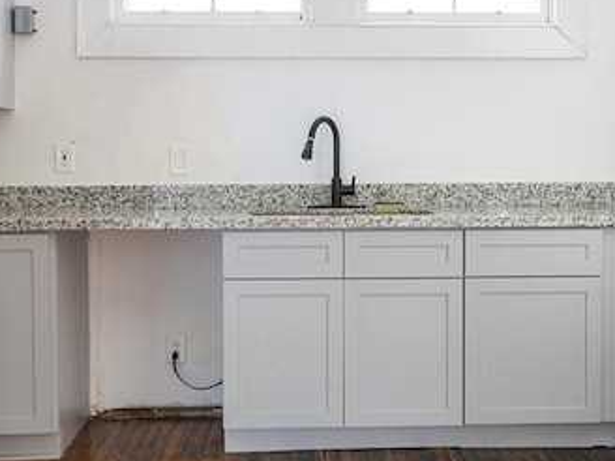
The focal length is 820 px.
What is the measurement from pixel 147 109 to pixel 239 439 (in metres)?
1.35

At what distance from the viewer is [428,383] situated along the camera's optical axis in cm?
293

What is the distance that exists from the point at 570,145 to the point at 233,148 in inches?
55.1

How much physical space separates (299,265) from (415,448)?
2.62 feet

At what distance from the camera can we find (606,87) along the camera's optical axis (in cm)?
335

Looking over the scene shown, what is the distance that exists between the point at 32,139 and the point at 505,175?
6.37 ft

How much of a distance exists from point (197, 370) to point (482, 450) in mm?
1200

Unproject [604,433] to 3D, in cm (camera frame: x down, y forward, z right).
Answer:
(74, 303, 109)

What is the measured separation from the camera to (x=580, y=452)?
2.99 metres

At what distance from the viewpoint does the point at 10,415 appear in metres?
2.93

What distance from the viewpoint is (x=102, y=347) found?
3.45 metres

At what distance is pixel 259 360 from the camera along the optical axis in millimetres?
2917

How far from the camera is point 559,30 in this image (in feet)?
10.9

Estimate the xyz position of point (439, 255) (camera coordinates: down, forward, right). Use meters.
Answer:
(0.09, 2.88, 0.46)

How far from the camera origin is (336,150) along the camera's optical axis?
324 cm

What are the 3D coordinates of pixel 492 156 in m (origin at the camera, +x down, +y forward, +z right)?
(-0.31, 3.38, 0.77)

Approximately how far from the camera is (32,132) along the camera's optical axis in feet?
11.0

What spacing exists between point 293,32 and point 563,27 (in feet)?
3.65
